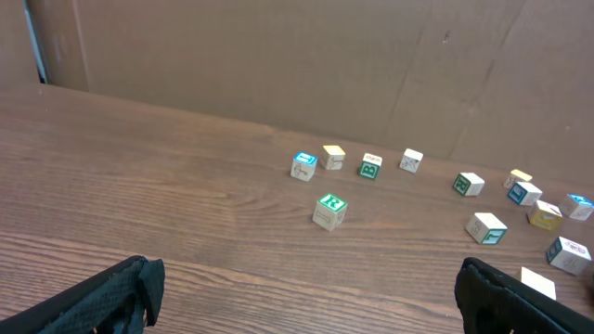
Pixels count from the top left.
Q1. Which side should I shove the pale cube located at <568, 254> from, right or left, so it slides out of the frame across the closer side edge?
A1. Left

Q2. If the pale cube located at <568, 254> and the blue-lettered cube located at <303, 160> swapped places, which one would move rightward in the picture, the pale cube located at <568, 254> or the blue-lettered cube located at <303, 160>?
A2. The blue-lettered cube

